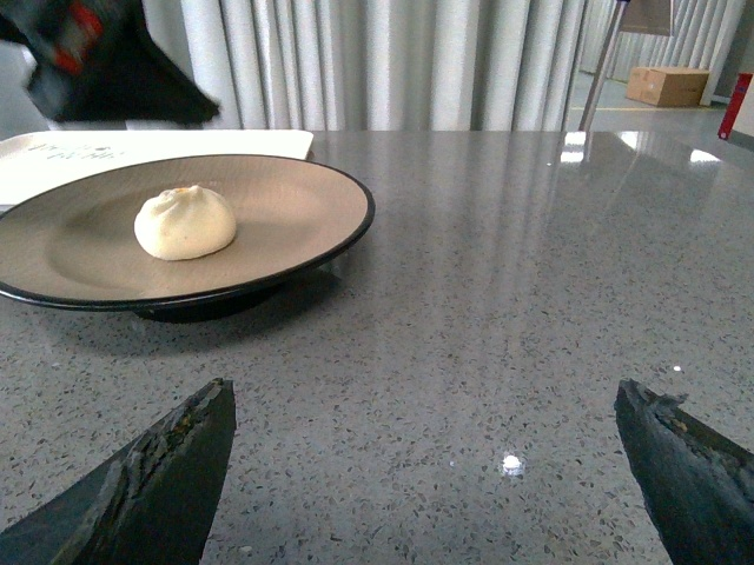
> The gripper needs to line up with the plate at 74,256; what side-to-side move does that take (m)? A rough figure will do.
Left by 0.19 meters
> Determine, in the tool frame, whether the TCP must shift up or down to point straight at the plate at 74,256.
Down
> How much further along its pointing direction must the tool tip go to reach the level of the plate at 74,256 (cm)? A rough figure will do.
17 centimeters
